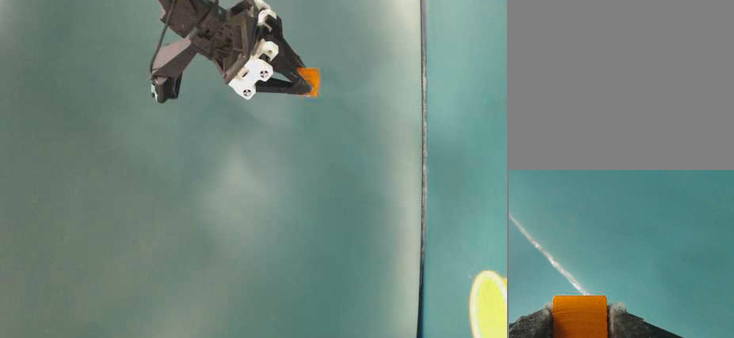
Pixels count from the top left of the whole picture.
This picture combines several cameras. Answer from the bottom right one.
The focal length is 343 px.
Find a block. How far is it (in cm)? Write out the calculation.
Location: (581, 322)
Endpoints: (553, 322), (608, 322)
Apparent span = 608 − 553 = 55 px
Physical span ≈ 2.3 cm
Depth = focal length × physical span ÷ apparent span = 343 × 2.3 ÷ 55 = 14.3 cm
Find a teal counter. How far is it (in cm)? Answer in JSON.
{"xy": [670, 233], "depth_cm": 31.7}
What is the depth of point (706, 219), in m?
0.311
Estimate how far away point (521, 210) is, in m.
0.354
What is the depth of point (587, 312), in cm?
14.1
